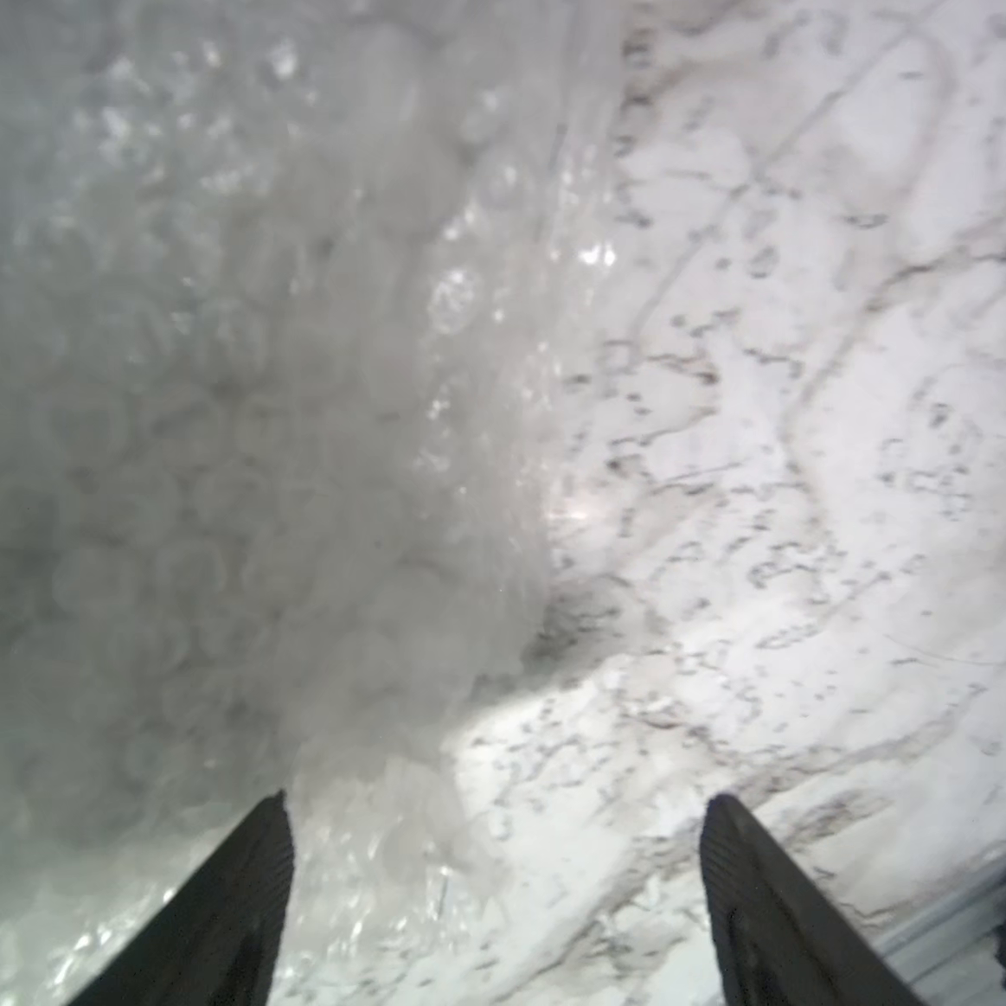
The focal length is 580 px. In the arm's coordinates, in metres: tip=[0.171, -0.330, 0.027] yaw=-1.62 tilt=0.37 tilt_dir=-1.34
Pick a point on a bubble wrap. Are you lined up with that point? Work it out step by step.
Bubble wrap: at (106, 261)
Spot straight below the gripper: (452, 752)
Error right in the picture ≈ -0.040 m
Error up in the picture ≈ 0.080 m
Picture right, in the arm's axes = (cos(yaw), sin(yaw)) = (cos(-1.62), sin(-1.62)) = (-0.049, -0.999)
Picture up, in the arm's axes = (-sin(yaw), cos(yaw)) = (0.999, -0.049)
Move = error right × picture right + error up × picture up = -0.040 × (-0.049, -0.999) + 0.080 × (0.999, -0.049) = (0.082, 0.036) m
New position = tip + move = (0.171, -0.330) + (0.082, 0.036) = (0.253, -0.294) m
Length of the move = √(0.082² + 0.036²) = 0.090 m
Lined up (within 0.02 m)? 0.090 ≥ 0.02, so no
